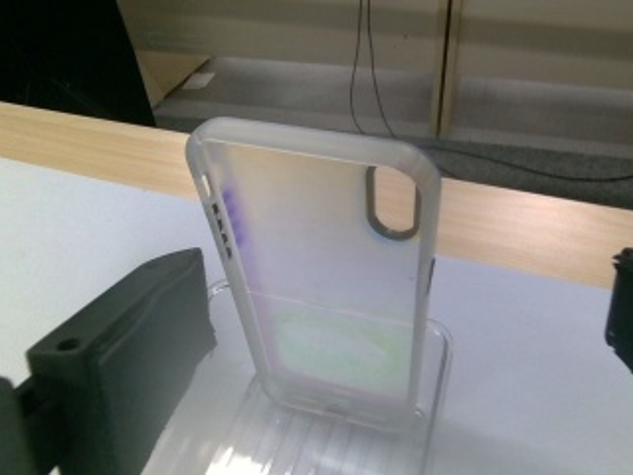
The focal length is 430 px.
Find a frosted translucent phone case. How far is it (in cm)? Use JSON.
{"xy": [327, 270], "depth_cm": 14.9}
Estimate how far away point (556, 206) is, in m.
0.335
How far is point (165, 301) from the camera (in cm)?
7.3
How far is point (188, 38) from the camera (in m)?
1.457
